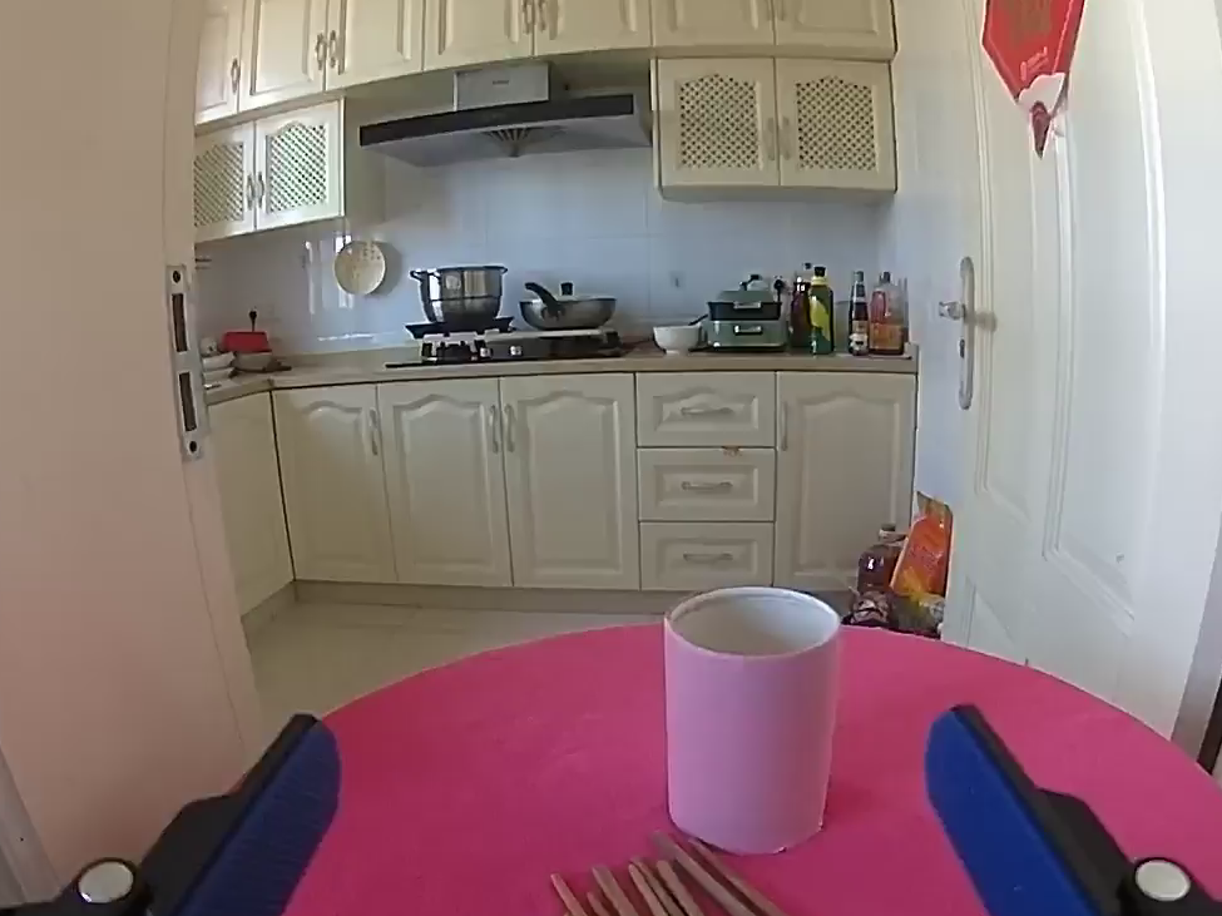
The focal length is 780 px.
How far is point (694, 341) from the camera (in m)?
2.381
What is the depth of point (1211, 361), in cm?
47.1
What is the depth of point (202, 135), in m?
2.419
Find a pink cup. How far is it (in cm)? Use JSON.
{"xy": [752, 719], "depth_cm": 32.5}
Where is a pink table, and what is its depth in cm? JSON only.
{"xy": [424, 798], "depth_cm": 39.1}
